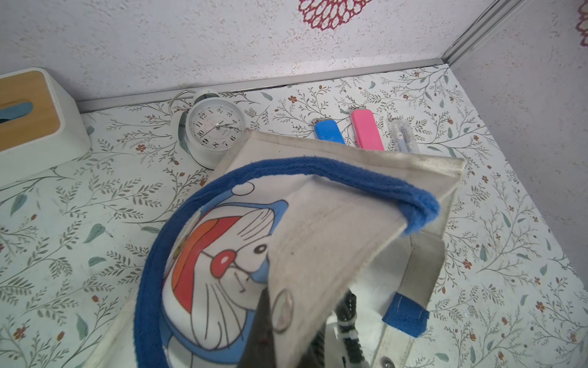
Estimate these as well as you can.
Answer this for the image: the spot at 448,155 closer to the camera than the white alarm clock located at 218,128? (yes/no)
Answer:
No
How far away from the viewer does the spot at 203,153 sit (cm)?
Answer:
33.5 cm
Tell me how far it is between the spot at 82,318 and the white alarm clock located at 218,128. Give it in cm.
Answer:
31.6 cm
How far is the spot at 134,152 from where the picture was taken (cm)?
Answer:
35.9 cm
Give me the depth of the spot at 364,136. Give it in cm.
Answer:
42.6 cm
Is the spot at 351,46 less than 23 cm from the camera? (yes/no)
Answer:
No
